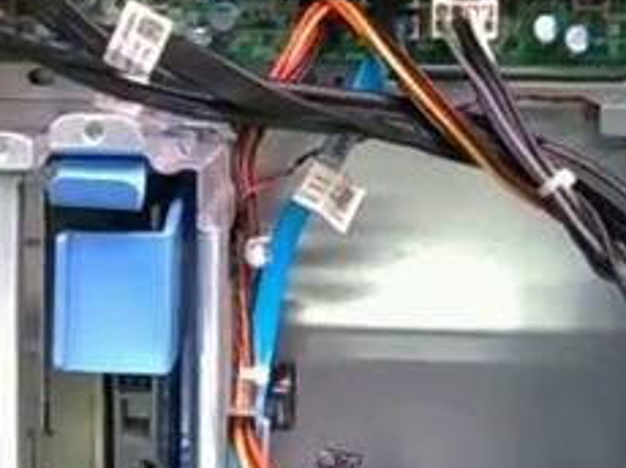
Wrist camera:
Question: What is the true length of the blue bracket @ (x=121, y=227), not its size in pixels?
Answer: around 40 millimetres

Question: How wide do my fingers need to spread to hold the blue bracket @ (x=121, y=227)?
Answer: around 25 millimetres

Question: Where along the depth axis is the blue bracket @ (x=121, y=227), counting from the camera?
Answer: around 202 millimetres

